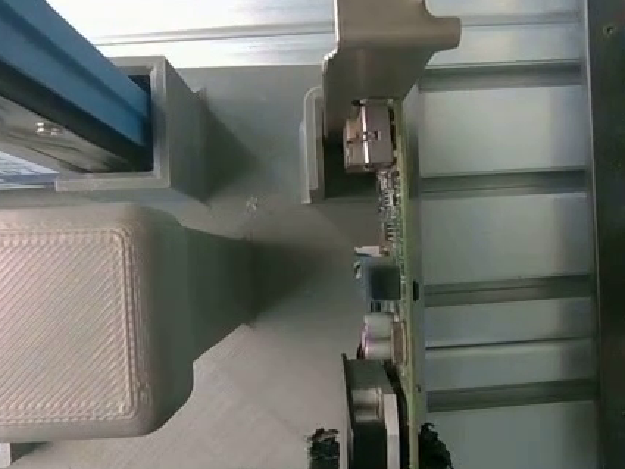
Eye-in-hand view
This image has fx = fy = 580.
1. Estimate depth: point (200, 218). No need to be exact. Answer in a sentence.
It's roughly 210 millimetres from the lens.
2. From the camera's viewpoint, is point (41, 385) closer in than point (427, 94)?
Yes
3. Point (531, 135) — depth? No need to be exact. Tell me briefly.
Around 213 millimetres.
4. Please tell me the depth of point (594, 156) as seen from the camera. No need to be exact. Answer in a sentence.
I'd say 194 millimetres.
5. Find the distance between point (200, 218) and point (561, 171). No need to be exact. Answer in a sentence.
It's about 133 millimetres.
